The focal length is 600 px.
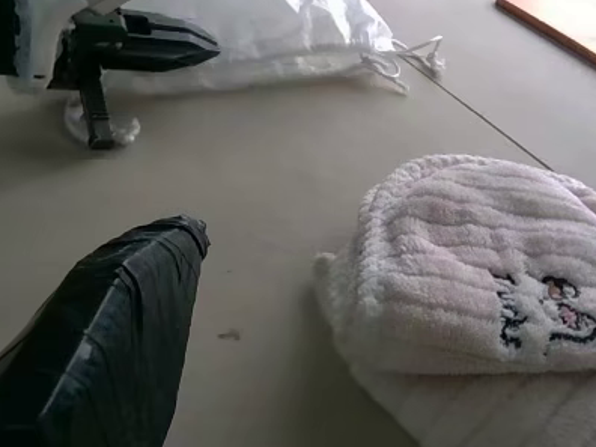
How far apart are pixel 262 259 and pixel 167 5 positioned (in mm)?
195

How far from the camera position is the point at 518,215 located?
0.24 m

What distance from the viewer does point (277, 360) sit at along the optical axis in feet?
0.78

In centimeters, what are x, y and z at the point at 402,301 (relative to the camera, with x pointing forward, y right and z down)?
(20.5, 3.6, 2.7)

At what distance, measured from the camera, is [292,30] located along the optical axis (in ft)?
1.23

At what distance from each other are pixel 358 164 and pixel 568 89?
0.588ft

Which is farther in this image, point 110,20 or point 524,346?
point 110,20

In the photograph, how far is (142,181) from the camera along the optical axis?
0.31m

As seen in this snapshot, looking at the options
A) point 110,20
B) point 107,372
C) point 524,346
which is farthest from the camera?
point 110,20

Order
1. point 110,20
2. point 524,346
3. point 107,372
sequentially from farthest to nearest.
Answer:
point 110,20
point 524,346
point 107,372

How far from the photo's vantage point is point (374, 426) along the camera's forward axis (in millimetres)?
220

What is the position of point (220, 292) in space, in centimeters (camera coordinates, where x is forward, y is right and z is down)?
(26.3, -3.3, 3.0)

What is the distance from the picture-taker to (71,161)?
321 millimetres

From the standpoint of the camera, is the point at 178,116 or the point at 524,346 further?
the point at 178,116

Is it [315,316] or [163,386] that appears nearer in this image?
[163,386]

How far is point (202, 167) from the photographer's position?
1.057 ft

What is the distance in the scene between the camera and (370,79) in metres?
0.40

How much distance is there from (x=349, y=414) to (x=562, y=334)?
0.08 m

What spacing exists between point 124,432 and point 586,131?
36.3 cm

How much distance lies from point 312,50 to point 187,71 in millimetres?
80

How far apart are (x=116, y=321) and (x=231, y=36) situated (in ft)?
1.08

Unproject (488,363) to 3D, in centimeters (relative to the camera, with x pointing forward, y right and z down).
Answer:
(20.1, 6.5, 4.7)

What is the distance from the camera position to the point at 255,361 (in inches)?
9.40
